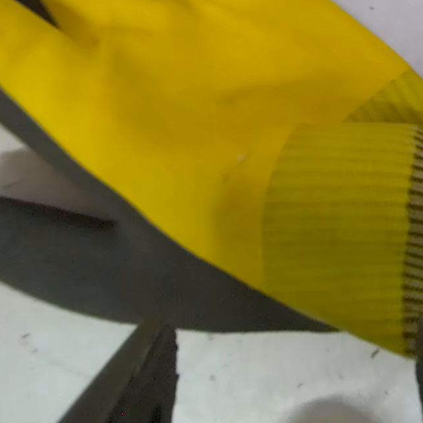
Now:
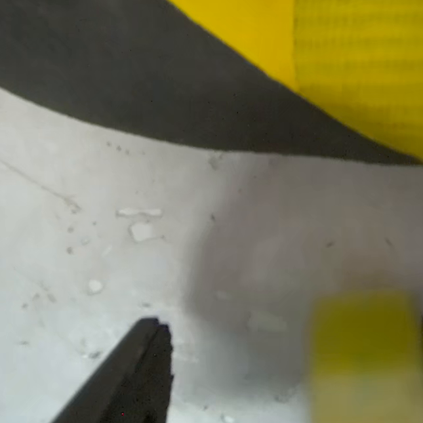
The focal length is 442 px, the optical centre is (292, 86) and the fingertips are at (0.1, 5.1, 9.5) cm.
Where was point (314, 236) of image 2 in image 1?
[288, 381]
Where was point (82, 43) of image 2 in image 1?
[119, 273]
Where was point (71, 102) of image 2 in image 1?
[111, 312]
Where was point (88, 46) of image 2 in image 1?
[124, 274]
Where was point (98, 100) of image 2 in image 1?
[130, 308]
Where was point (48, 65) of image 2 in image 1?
[95, 290]
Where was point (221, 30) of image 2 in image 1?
[219, 263]
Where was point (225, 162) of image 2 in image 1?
[219, 336]
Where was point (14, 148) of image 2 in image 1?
[53, 344]
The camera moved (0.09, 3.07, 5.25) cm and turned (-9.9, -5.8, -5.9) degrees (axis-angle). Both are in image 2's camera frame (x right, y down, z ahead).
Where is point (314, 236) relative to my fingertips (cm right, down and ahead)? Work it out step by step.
Match in image 1: (288, 381)
Lens distortion: small, but non-square pixels can throw off triangulation
Estimated depth: about 10.4 cm
Right of the camera: about 0.5 cm
Down from the camera: about 3.3 cm
Offset = (right, down, depth) - fingertips = (0.5, 3.3, 10.4) - (0.1, 5.1, 9.5) = (0.4, -1.8, 0.9) cm
Would the fingertips close on that exact spot? no
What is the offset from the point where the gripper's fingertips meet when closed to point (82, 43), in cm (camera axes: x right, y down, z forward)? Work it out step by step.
Match in image 1: (119, 273)
Lens distortion: small, but non-square pixels can throw off triangulation
Estimated depth: about 8.7 cm
Right of the camera = (x - centre x) * depth / focal length = (82 - 292) * 8.7 / 442 = -4.1 cm
Down from the camera = (y - centre y) * depth / focal length = (43 - 86) * 8.7 / 442 = -0.8 cm
Offset = (right, down, depth) - fingertips = (-4.1, -0.8, 8.7) - (0.1, 5.1, 9.5) = (-4.2, -5.9, -0.8) cm
Would the fingertips close on that exact spot? no
